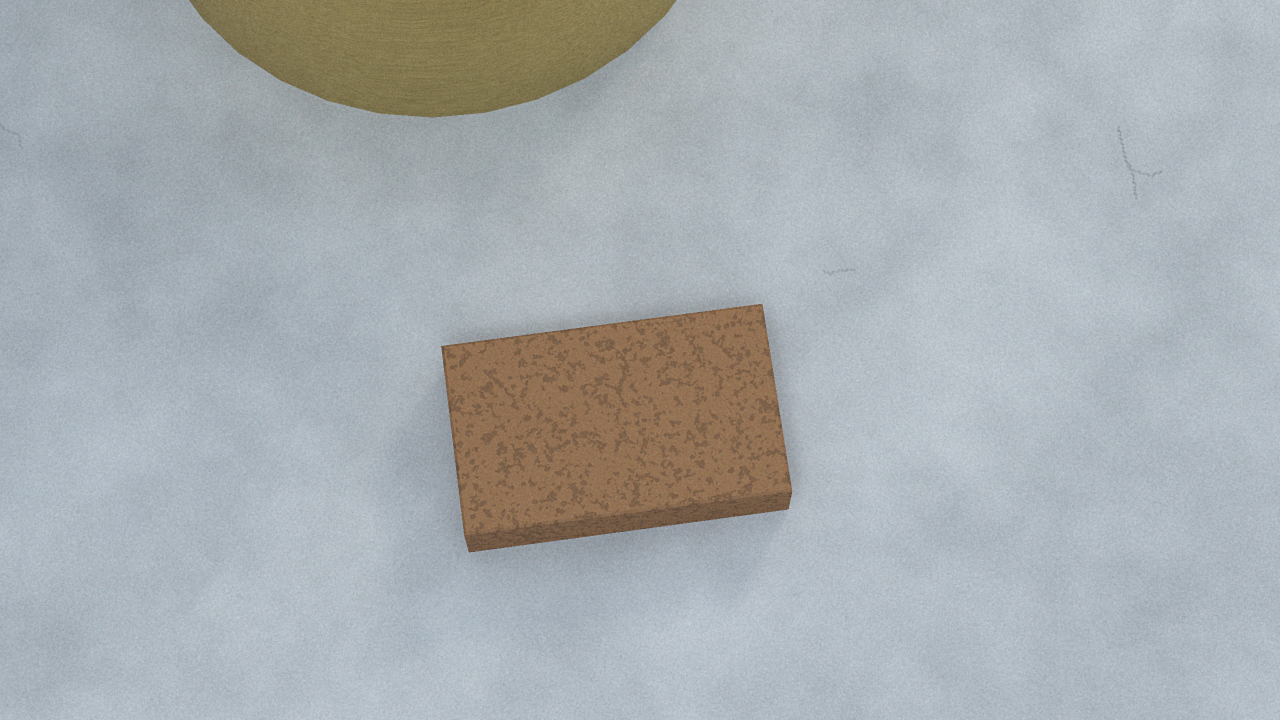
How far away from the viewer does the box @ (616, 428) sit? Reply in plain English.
807 mm.
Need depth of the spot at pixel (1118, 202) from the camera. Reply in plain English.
Approximately 853 mm.
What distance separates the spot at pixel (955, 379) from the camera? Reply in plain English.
I'd estimate 836 mm.
